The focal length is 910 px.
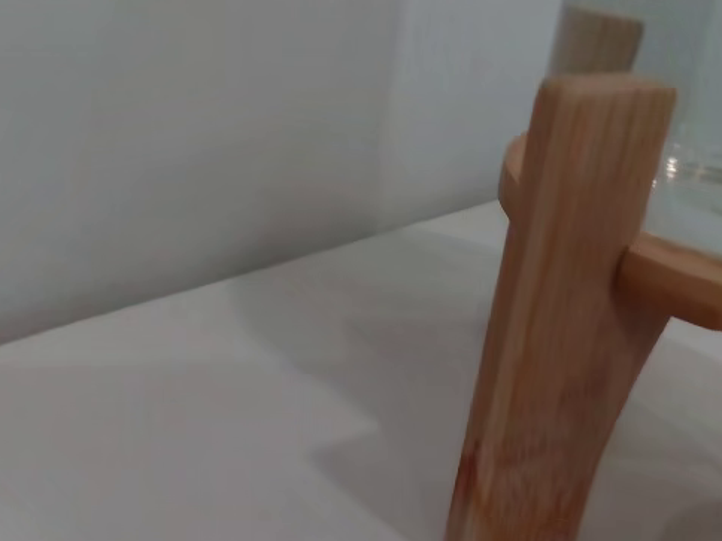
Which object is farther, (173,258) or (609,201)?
(173,258)

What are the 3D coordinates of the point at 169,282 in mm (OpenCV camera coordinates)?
(-82, 5, 389)

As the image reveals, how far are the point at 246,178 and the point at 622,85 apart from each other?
0.22m

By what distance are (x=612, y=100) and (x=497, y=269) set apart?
0.25m

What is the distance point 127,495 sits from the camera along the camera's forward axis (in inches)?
10.56

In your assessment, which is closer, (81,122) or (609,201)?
(609,201)

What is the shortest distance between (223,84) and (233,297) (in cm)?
8.8

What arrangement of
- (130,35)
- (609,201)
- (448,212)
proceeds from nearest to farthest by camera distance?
(609,201), (130,35), (448,212)

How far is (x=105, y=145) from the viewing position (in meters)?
0.34

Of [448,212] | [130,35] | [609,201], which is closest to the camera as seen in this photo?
[609,201]

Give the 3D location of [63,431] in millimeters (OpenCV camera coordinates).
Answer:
(-94, 51, 291)

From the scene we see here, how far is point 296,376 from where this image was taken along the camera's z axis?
33.6 cm

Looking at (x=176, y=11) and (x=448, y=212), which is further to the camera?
(x=448, y=212)

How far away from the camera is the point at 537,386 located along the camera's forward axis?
230 millimetres

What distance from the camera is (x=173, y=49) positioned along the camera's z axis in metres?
0.34

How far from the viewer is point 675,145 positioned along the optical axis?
8.87 inches

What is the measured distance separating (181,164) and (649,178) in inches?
8.17

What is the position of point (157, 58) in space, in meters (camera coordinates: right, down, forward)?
(-0.075, -0.078, 0.336)

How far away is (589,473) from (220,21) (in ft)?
0.70

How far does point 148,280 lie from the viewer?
0.38 metres

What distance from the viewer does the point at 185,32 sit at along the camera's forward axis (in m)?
0.34

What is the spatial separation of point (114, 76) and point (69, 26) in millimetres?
25

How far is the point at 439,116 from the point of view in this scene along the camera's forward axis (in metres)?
0.47
